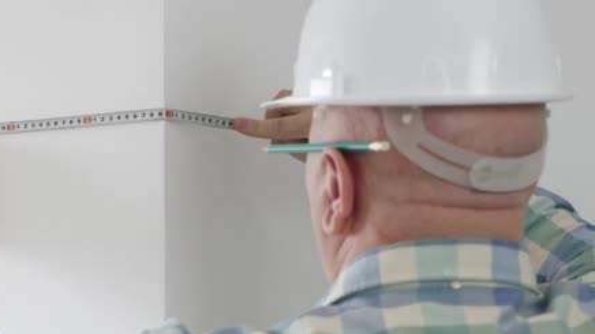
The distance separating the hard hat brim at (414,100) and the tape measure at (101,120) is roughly 0.44 m.
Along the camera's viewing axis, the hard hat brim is 1.26 m out.
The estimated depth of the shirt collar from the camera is 1.25 m.
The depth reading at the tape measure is 1.61 m.
